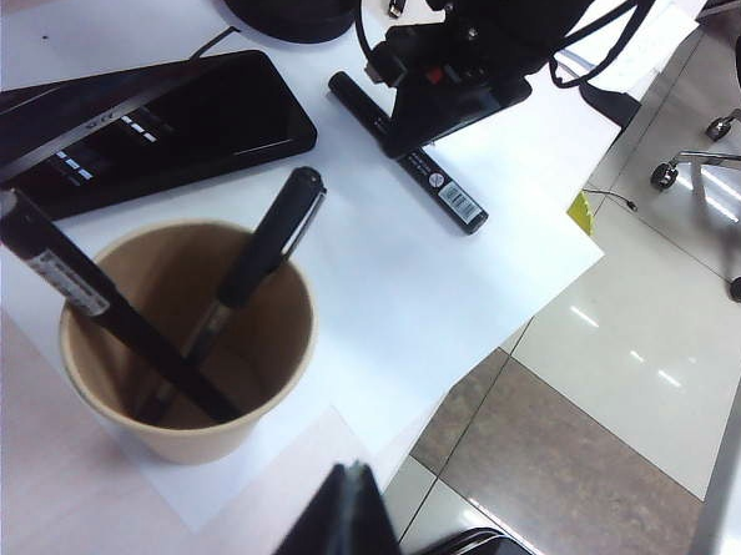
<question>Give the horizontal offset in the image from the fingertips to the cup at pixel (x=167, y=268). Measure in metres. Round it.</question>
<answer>left: 0.08 metres</answer>
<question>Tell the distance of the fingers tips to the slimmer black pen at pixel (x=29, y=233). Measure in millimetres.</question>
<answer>113 millimetres</answer>
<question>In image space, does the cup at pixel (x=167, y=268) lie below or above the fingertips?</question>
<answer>above</answer>
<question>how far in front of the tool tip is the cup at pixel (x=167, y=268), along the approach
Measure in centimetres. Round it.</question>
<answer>11 centimetres</answer>
